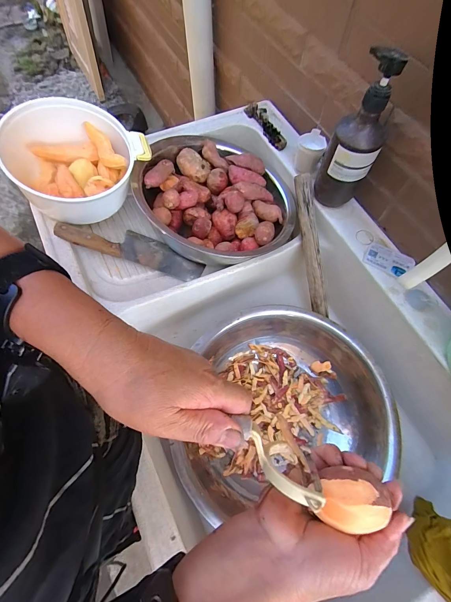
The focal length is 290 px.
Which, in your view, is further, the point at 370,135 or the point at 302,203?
the point at 302,203

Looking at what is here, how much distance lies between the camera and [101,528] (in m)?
0.295

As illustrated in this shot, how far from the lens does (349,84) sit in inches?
20.66

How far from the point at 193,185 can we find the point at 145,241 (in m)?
0.169

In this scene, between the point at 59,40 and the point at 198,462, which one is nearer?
the point at 198,462

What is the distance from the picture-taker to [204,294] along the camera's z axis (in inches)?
24.71

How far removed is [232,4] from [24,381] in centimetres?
91.6

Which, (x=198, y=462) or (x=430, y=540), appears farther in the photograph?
(x=198, y=462)

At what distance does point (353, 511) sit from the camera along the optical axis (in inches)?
8.25

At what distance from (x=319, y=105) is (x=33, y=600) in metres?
0.794

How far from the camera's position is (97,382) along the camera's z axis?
0.184m

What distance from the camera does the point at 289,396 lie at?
0.649m

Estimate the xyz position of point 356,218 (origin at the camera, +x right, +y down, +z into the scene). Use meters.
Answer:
(0.268, -0.168, 0.603)

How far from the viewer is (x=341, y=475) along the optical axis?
0.740 feet

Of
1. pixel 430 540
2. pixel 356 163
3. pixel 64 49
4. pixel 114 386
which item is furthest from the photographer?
pixel 64 49

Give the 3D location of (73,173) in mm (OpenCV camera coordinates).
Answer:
(-285, -238, 550)

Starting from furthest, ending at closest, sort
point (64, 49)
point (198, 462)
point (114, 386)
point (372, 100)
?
point (64, 49) → point (198, 462) → point (372, 100) → point (114, 386)

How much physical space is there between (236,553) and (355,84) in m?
0.672

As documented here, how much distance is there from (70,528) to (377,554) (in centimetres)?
20.9

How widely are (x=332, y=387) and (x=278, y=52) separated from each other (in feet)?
2.513

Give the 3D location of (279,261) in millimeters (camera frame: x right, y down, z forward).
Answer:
(121, -89, 664)

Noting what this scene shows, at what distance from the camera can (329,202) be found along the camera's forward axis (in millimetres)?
590

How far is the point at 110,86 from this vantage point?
2.012m
